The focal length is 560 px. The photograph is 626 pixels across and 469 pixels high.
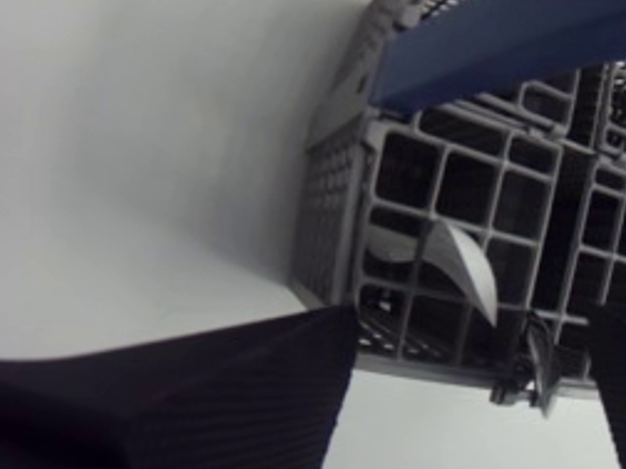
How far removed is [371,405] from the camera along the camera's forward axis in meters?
0.268

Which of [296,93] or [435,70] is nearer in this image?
[435,70]

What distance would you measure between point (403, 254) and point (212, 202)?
129 millimetres

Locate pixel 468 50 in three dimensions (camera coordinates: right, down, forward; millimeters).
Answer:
(27, -33, 95)

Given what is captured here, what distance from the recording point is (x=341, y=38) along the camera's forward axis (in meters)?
0.258

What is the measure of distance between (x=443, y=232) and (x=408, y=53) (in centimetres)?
4.3

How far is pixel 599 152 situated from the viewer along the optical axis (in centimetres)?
15.0

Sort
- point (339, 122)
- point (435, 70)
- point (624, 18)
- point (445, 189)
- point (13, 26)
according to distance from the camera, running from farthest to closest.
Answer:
point (13, 26)
point (339, 122)
point (445, 189)
point (435, 70)
point (624, 18)

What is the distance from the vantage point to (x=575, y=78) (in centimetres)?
14.7

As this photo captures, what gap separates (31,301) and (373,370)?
17.7 cm

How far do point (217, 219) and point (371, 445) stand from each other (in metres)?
0.132

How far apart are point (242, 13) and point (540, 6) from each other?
0.651ft

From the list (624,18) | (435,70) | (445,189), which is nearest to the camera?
(624,18)

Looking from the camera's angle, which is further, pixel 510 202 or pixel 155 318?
pixel 155 318

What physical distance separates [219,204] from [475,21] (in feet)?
0.574

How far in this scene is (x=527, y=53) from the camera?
0.266 ft

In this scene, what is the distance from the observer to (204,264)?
25.3 cm

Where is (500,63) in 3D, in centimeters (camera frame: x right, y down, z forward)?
(3.1, -2.9, 8.9)

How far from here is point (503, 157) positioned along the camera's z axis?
0.468 ft

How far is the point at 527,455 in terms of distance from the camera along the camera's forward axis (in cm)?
28.4

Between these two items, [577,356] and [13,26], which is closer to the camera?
[577,356]

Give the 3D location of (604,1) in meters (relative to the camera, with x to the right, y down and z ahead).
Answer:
(0.038, -0.031, 0.062)

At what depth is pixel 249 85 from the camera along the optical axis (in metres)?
0.252
